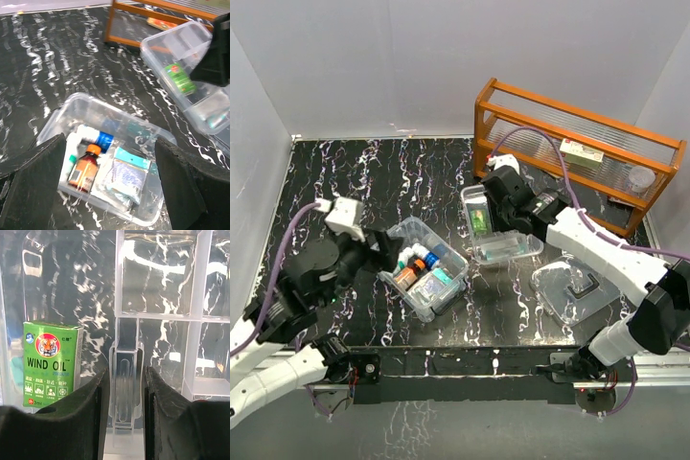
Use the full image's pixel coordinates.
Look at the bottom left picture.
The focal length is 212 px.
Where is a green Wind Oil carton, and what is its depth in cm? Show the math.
Location: (52, 363)
Opposite edges: (23, 363), (79, 367)
Size in the image = √((79 - 23)² + (367 - 363)²) = 56 px
Physical size ≈ 3.4 cm
Depth = focal length × physical size / size in the image = 212 × 3.4 / 56 = 12.9 cm
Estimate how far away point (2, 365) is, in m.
0.131
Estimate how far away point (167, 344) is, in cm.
32.1
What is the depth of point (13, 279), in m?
0.138
